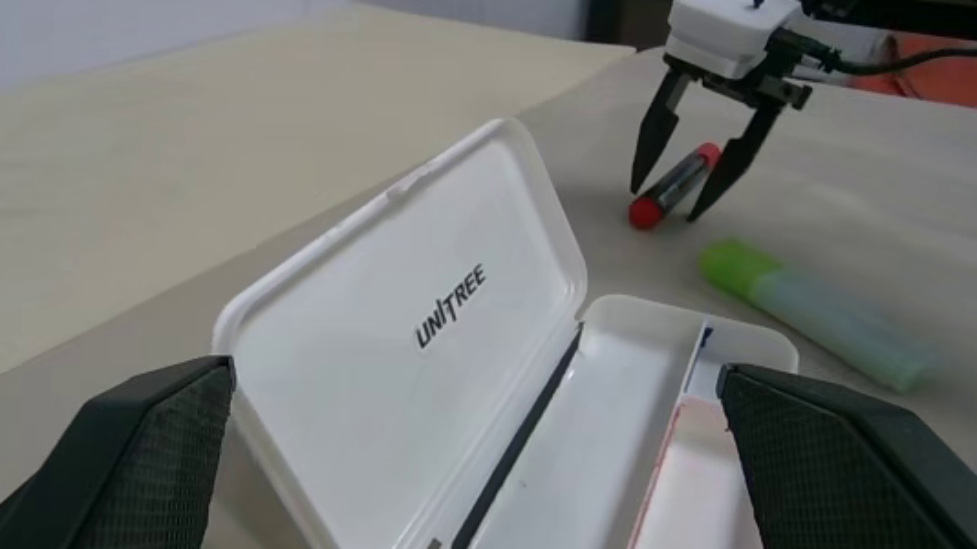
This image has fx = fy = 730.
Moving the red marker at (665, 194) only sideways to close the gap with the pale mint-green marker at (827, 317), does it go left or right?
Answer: right
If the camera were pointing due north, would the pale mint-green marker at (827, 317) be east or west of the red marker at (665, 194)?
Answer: east
